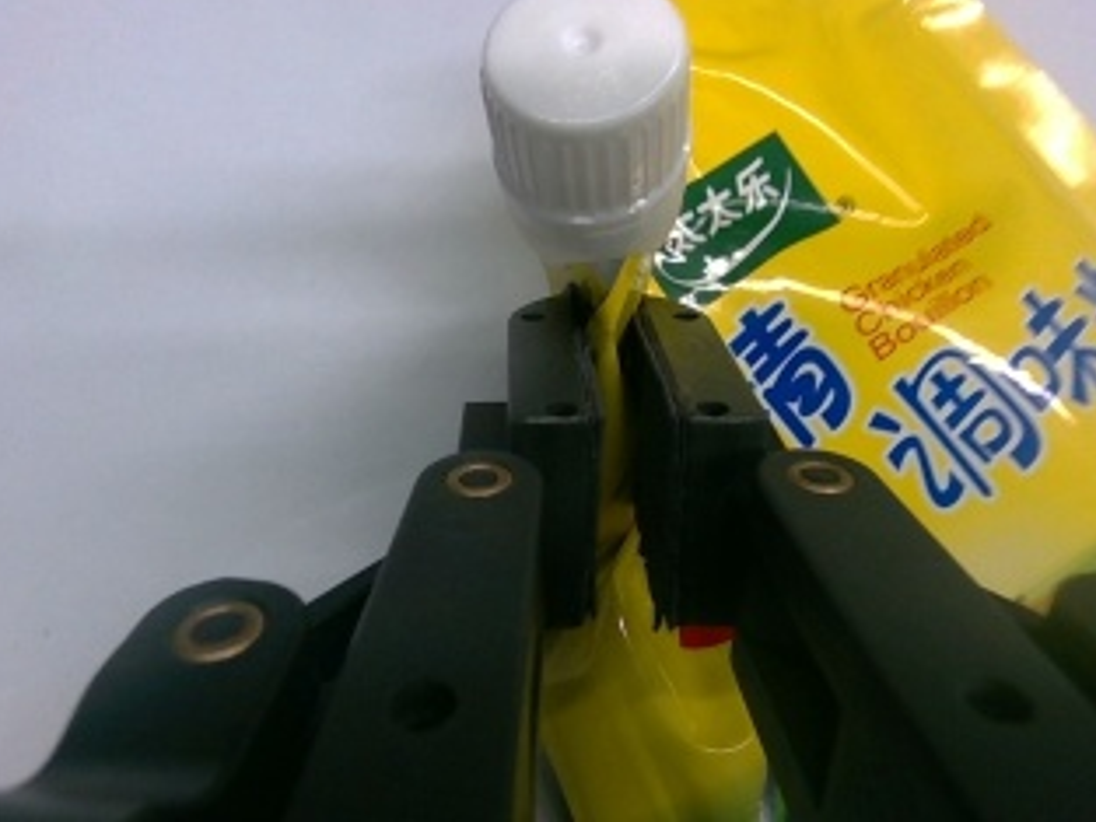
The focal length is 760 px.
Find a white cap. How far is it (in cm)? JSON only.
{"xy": [586, 89], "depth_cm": 8.0}
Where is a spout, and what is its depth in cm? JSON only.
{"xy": [607, 334], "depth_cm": 10.3}
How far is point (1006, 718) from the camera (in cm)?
5.1
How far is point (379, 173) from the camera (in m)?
0.12
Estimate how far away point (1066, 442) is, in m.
0.12
